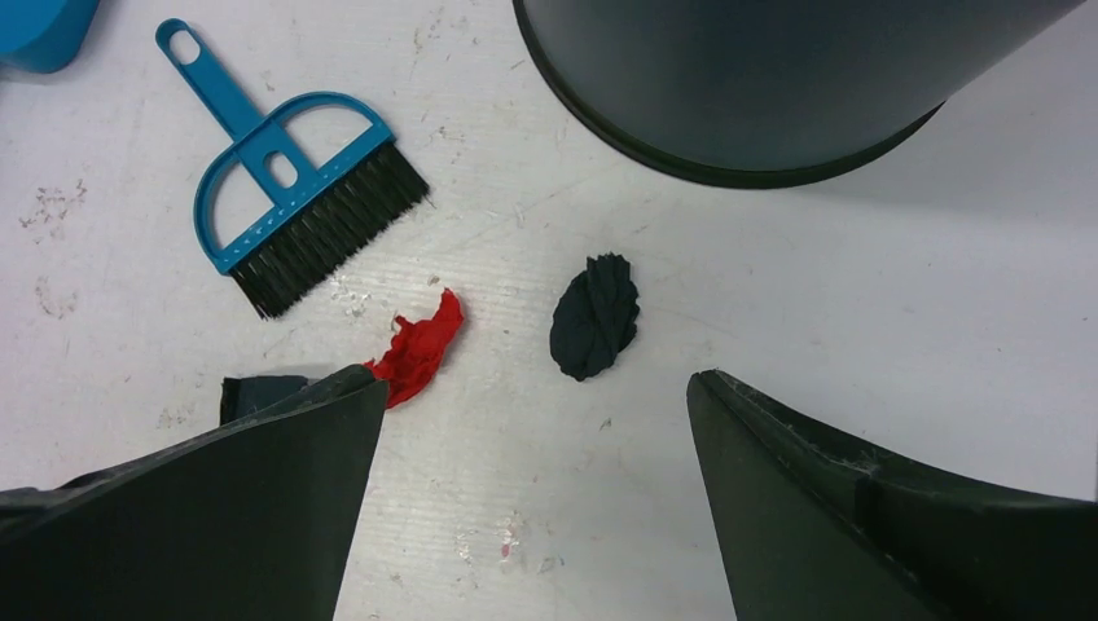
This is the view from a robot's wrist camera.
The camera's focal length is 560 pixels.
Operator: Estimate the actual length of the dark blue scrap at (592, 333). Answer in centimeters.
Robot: 5.6
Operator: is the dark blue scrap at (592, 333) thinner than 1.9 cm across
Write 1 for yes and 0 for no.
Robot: 0
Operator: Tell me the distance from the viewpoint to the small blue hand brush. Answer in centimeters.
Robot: 27.5
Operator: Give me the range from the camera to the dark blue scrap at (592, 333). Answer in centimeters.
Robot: 25.5
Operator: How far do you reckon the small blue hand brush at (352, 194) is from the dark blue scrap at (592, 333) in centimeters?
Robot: 13.5
